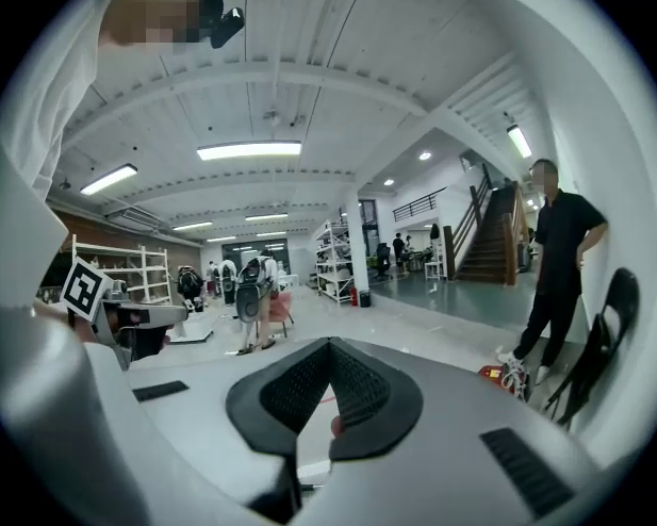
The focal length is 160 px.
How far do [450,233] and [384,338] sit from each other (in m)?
2.978

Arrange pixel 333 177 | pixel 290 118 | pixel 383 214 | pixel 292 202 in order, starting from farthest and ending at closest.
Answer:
pixel 383 214 > pixel 292 202 > pixel 333 177 > pixel 290 118

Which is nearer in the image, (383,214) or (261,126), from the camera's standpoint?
(261,126)

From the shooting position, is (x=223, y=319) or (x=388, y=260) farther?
(x=388, y=260)

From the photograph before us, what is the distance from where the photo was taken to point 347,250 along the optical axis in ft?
14.353

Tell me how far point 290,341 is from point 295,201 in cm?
370.1

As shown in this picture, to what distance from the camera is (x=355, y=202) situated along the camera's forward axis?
3.612m

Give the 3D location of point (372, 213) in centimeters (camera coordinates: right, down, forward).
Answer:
(172.7, -195.7, 609.1)

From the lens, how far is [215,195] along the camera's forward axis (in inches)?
125.27

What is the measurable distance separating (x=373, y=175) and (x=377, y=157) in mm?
357

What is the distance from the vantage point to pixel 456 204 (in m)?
3.492

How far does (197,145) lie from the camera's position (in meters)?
1.554

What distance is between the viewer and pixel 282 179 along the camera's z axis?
2799 millimetres

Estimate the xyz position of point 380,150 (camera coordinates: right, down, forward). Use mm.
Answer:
(869, -1873, 2287)

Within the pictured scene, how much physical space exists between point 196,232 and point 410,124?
19.976 feet

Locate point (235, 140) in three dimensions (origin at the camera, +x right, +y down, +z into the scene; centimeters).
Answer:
(-127.1, -166.9, 169.6)

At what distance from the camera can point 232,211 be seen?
4.237 m

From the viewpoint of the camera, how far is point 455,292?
8.009 ft

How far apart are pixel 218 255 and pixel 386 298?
5163 mm

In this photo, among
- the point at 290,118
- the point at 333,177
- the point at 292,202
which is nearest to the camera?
the point at 290,118

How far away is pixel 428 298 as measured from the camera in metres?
2.448

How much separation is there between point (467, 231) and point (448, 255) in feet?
3.996

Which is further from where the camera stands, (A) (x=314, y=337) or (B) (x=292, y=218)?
(B) (x=292, y=218)
